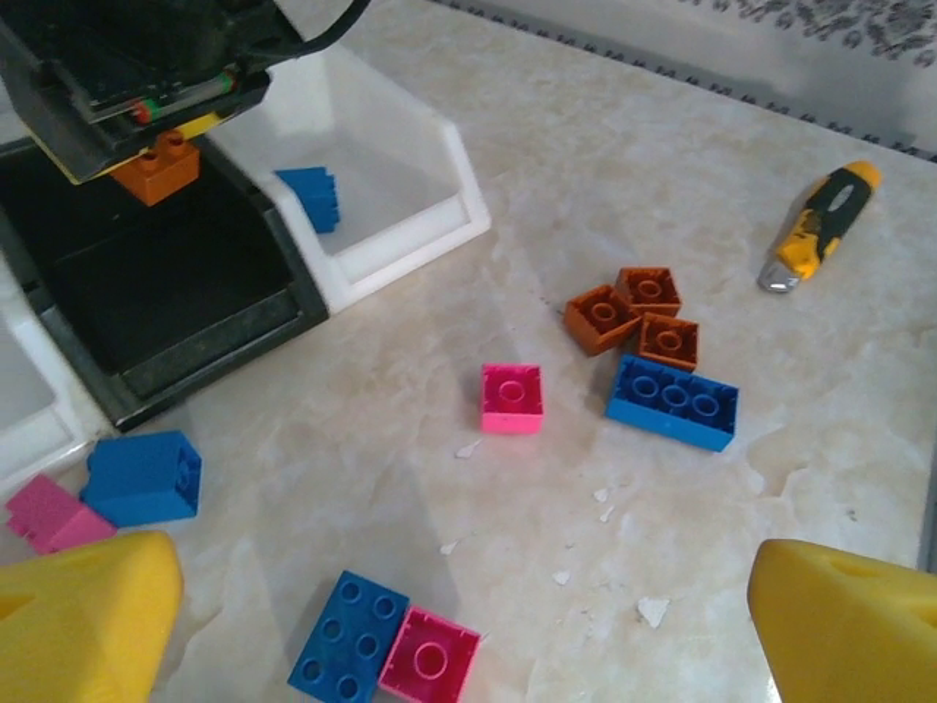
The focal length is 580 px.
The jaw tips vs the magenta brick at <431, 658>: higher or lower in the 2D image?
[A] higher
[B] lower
[A] higher
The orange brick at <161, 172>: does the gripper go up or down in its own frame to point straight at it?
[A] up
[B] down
[A] up
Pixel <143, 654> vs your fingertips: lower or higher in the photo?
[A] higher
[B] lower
[B] lower
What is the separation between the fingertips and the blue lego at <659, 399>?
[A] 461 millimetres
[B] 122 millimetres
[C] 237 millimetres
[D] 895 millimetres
[C] 237 millimetres
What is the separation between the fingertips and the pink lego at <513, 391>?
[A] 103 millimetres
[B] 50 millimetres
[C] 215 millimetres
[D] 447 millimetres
[C] 215 millimetres
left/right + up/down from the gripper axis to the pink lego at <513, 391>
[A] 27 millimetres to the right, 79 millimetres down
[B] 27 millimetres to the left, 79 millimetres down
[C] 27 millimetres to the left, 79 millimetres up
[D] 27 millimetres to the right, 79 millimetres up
[A] 27 millimetres to the right, 79 millimetres down
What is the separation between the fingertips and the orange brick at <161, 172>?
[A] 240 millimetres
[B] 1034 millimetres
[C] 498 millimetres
[A] 240 millimetres
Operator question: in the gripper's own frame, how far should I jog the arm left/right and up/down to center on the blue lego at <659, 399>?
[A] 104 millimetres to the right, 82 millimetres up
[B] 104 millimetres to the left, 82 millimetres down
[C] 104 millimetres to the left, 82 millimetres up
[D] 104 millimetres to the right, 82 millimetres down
[D] 104 millimetres to the right, 82 millimetres down
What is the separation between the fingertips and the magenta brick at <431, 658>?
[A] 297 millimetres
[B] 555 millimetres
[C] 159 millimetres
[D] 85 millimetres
[C] 159 millimetres
